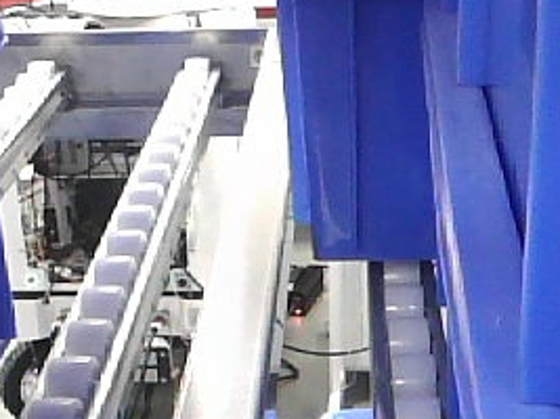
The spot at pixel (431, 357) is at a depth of 0.547 m.
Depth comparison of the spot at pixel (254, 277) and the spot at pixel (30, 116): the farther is the spot at pixel (30, 116).
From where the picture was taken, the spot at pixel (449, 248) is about 0.313 m away.
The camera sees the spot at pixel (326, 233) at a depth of 0.589 m.
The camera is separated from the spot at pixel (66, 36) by 1.032 m.
